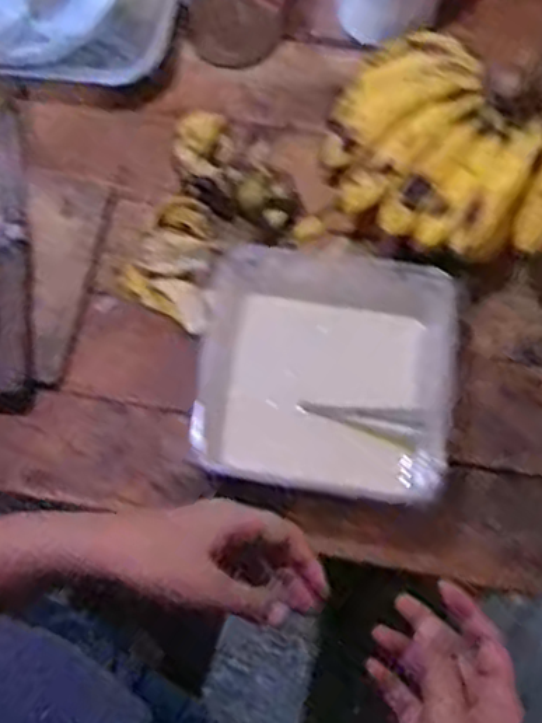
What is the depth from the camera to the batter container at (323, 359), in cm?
68.7
